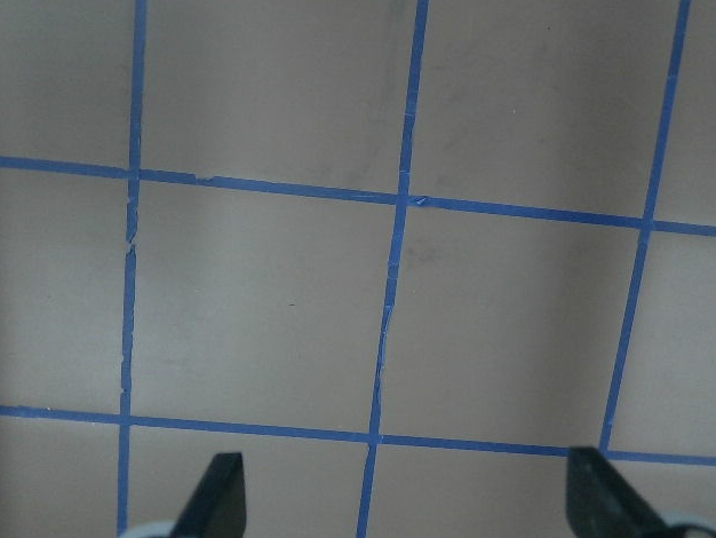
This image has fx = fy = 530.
[request] The surface at (x=605, y=373) — depth? Roughly is fine.
[reply] Around 0.53 m.
[request] The surface at (x=630, y=131) — depth? Roughly is fine.
[reply] Around 0.49 m.
[request] The surface at (x=341, y=108) — depth? Roughly is fine.
[reply] Around 0.48 m.
[request] The surface at (x=697, y=182) — depth? Roughly is fine.
[reply] Around 0.50 m.
[request] The surface at (x=474, y=363) — depth? Roughly is fine.
[reply] Around 0.52 m.
[request] The surface at (x=286, y=102) — depth? Roughly is fine.
[reply] Around 0.47 m.
[request] Depth estimate for the surface at (x=185, y=321), please. Roughly is fine.
[reply] About 0.50 m from the camera.
[request] Now find how far the surface at (x=341, y=108) is from the surface at (x=605, y=373). Roughly is fine.
[reply] About 0.37 m, straight-line.
